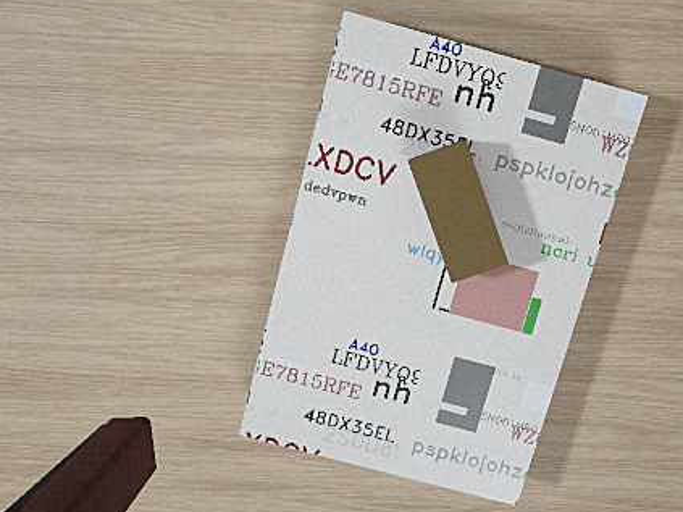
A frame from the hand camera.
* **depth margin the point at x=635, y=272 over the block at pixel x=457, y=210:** 49mm
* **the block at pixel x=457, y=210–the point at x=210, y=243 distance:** 146mm
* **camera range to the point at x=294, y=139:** 311mm
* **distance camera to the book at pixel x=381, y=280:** 289mm
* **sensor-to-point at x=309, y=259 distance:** 292mm
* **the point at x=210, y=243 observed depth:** 329mm
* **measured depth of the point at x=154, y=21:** 307mm
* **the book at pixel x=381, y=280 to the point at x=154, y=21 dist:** 182mm
